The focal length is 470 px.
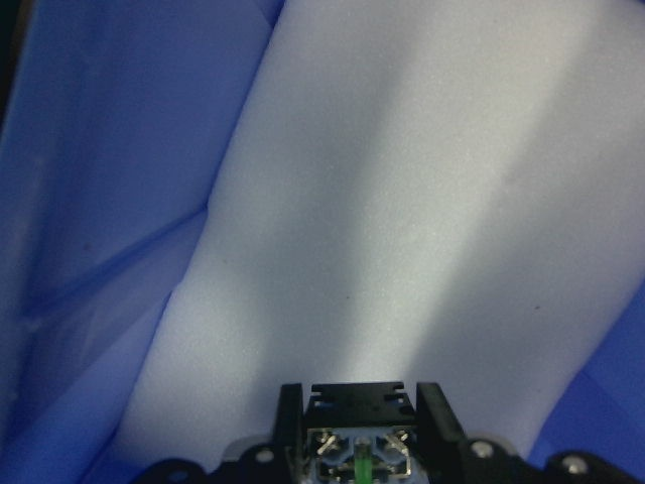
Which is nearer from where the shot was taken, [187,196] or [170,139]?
[170,139]

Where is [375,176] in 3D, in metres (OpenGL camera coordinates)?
(0.020, 0.026, -0.184)

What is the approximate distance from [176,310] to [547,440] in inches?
6.71

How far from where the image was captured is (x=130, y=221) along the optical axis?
0.116 m

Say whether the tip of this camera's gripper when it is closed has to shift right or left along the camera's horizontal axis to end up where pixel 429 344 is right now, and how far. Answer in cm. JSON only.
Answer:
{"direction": "right", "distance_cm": 3.3}

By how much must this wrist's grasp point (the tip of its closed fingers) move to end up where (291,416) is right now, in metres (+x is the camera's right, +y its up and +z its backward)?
(-0.021, 0.008, 0.027)

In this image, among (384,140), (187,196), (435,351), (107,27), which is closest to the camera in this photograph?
(107,27)

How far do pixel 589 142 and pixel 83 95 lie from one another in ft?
0.575

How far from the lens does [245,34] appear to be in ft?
0.468

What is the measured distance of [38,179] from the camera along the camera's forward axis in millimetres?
76

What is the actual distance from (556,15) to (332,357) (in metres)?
0.159

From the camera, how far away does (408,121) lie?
0.179m

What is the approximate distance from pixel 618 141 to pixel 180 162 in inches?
6.33

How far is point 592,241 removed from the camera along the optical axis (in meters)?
0.188

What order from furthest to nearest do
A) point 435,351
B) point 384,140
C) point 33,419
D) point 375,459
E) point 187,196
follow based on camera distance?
point 435,351 → point 384,140 → point 187,196 → point 375,459 → point 33,419

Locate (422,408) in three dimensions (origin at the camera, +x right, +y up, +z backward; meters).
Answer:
(0.030, -0.051, -0.143)

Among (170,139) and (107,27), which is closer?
(107,27)

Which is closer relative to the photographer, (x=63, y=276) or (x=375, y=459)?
(x=63, y=276)

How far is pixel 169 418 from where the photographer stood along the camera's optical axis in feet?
0.690

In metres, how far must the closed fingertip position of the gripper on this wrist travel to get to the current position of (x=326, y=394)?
0.015

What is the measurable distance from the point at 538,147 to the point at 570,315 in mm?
72

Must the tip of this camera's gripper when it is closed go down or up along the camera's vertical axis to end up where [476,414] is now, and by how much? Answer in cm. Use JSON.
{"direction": "down", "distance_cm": 1.9}

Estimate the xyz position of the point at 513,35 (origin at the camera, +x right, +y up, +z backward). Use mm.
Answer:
(69, 75, -171)

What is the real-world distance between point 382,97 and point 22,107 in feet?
0.427

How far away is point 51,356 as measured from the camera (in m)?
0.098

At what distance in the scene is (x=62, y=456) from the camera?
14.5 cm

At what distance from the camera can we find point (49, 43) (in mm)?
70
